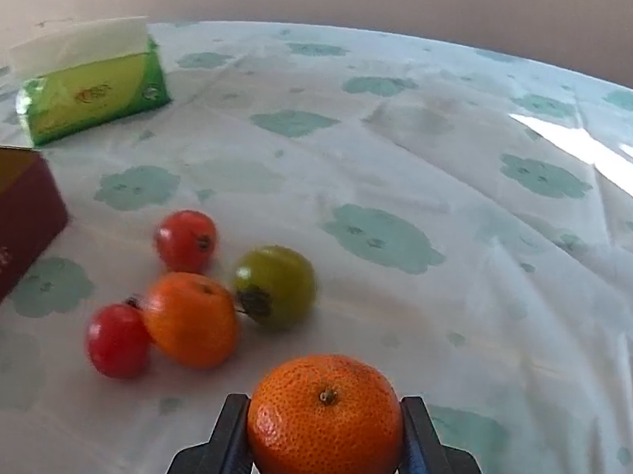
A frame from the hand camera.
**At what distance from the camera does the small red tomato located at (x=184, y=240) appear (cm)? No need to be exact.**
22 cm.

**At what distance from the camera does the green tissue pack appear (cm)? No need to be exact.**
34 cm.

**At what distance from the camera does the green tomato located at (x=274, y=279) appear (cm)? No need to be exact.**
19 cm.

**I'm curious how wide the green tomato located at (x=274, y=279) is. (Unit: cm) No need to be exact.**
3 cm.

